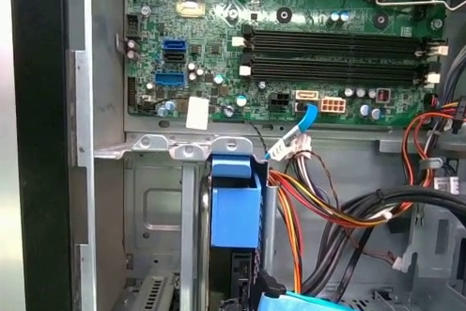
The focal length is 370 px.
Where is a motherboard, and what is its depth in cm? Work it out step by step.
Position in the image: (262, 37)
Edge pixels: (124, 34), (443, 42)
Size in pixels = √((443 - 124)² + (42 - 34)²) = 319 px
Real size ≈ 24.4 cm
Depth = focal length × real size / size in pixels = 370 × 24.4 / 319 = 28.3 cm
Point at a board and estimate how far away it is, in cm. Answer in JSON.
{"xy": [214, 11], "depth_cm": 28.9}
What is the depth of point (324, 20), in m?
0.291
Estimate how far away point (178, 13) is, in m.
0.289
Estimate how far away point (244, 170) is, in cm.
15.7
